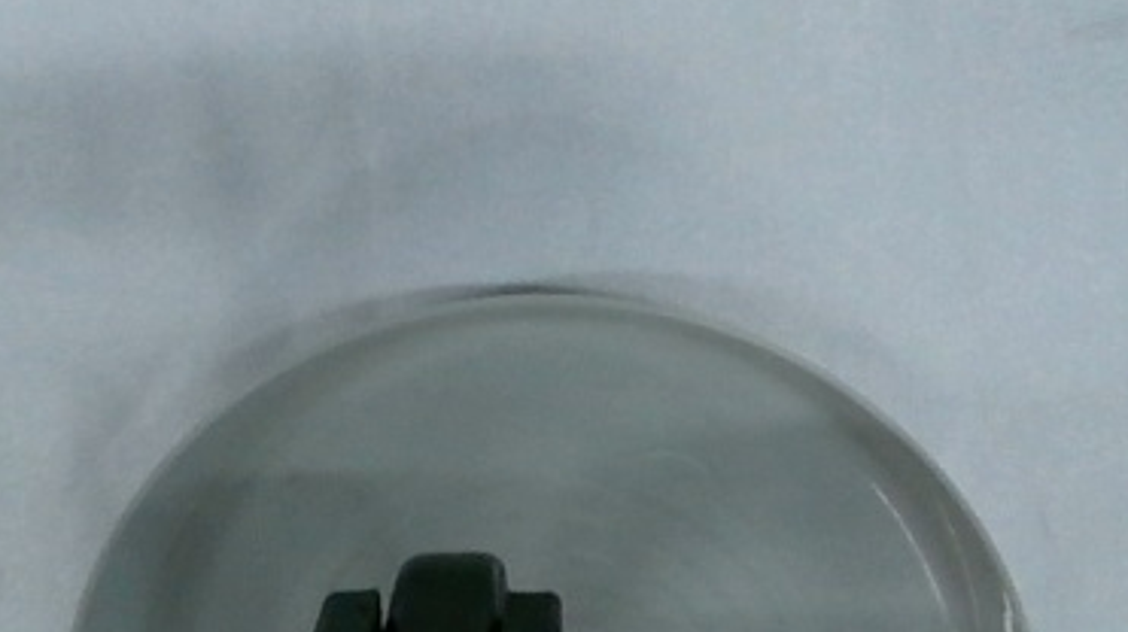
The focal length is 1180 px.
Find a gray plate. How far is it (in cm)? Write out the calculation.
Position in the image: (770, 572)
Edges: (124, 519), (1017, 601)
Span in pixels = √((1017 - 124)² + (601 - 519)²) = 897 px
Actual span ≈ 17.3 cm
Depth = focal length × actual span / span in pixels = 1180 × 17.3 / 897 = 22.8 cm
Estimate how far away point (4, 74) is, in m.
0.22
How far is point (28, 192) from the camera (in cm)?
22.5
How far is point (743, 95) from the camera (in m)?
0.21
